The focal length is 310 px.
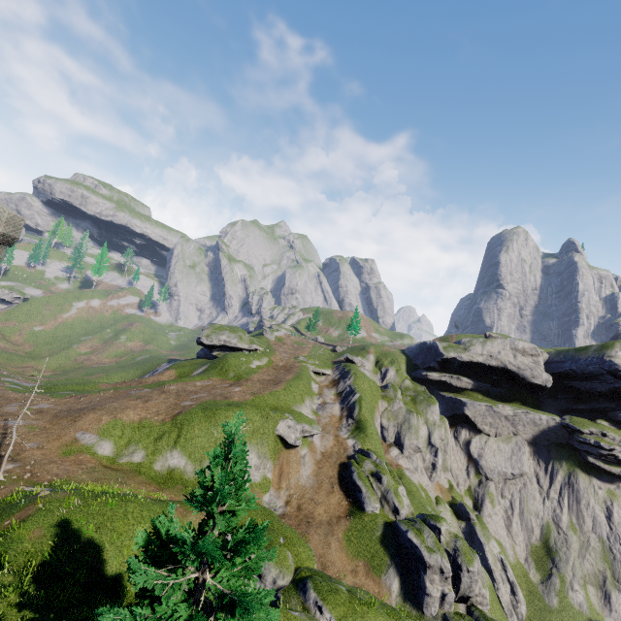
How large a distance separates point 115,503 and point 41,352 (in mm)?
79397

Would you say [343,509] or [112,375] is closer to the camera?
[343,509]

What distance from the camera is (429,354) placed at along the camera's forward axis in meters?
67.1

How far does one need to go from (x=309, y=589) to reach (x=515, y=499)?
5049 cm

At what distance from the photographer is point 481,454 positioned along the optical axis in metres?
55.2

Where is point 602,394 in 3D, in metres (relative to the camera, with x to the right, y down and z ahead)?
(51.68, 14.88, 55.03)

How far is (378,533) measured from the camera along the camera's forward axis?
29562 mm

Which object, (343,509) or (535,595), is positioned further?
(535,595)

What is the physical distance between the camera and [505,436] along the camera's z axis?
187 ft

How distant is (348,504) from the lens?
3284 centimetres

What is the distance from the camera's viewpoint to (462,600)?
83.5 ft

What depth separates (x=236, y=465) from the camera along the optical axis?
9.52 meters

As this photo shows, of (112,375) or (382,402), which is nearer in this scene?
(382,402)

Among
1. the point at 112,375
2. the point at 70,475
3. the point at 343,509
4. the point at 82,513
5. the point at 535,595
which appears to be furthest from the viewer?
the point at 112,375

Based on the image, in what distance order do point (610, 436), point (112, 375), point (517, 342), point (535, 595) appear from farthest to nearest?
point (112, 375) → point (517, 342) → point (610, 436) → point (535, 595)

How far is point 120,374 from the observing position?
68.9 metres

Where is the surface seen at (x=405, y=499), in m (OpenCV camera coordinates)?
(10.43, 20.80, 34.22)

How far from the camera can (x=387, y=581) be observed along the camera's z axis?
26719mm

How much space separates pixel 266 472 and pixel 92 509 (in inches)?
725

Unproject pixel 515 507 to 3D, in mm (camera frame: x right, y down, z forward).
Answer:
(33605, 32333, 50844)

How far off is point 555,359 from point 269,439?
5991cm

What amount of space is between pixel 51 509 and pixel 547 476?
67.8m

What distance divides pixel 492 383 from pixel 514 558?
93.1ft
